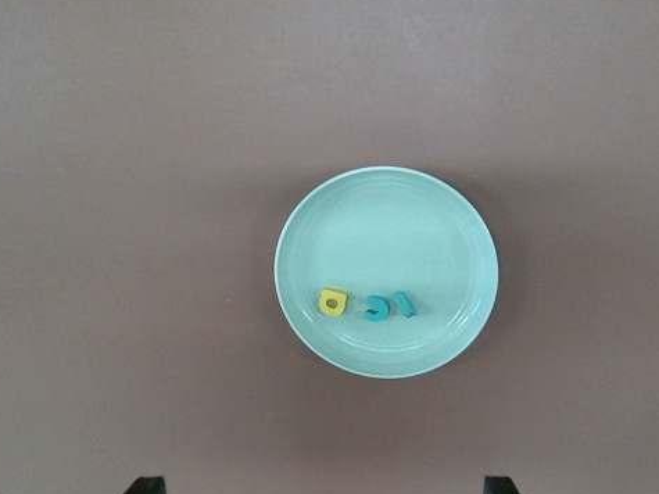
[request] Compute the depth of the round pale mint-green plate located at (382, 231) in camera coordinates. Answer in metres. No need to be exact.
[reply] ~0.48 metres
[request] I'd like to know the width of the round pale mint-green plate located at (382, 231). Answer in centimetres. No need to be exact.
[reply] ~20 centimetres
